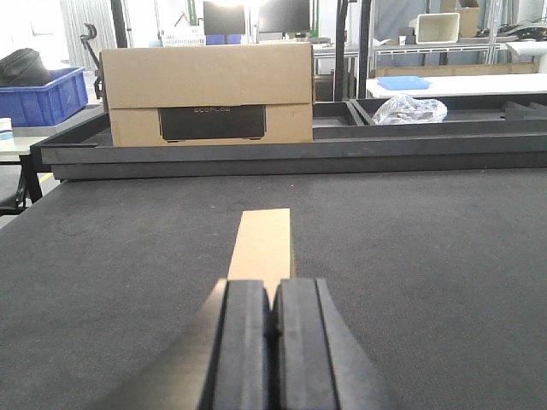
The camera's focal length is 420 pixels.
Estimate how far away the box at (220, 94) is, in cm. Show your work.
True size: about 44.9 cm
Endpoints: (107, 98), (312, 92)
Size in the image = sqrt((312 - 107)^2 + (98 - 92)^2) = 205 px
Depth = focal length * true size / size in the image = 420 * 44.9 / 205 = 92.0 cm
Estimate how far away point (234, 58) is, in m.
0.91
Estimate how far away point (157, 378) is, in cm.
7.9
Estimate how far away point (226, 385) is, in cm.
7.7
